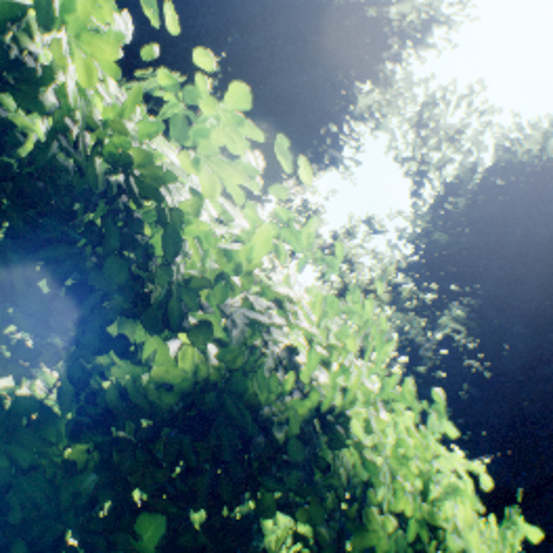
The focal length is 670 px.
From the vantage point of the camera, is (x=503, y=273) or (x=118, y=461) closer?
(x=118, y=461)

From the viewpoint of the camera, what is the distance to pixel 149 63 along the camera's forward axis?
125ft

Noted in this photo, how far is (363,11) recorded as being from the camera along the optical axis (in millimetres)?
33843

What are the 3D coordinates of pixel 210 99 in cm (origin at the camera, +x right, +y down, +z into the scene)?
(-13, -35, 129)

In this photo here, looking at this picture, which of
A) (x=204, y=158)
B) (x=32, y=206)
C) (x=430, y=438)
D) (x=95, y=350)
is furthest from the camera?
(x=430, y=438)

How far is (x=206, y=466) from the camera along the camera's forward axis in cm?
305

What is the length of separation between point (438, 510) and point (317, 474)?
2.58ft

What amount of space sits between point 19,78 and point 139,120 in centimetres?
29

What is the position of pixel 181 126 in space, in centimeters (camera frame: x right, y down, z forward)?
(-18, -28, 123)

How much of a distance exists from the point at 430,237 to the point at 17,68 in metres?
25.4

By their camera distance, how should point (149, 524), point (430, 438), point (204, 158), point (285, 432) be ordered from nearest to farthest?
point (149, 524) < point (204, 158) < point (285, 432) < point (430, 438)

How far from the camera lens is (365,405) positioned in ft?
6.36

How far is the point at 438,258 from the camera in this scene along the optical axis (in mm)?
32104

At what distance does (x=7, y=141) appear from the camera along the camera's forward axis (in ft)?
3.13

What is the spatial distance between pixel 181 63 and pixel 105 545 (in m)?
36.8

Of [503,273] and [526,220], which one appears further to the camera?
[526,220]

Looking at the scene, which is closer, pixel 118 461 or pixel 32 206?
pixel 32 206

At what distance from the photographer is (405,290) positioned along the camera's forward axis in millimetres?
63341

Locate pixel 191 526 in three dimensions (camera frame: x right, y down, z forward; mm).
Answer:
(-203, 563, 1547)

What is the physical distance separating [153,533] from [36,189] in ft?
1.90

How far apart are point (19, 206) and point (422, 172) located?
26.8 m

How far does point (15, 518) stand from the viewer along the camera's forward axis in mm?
1059

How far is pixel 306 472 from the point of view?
1.66m
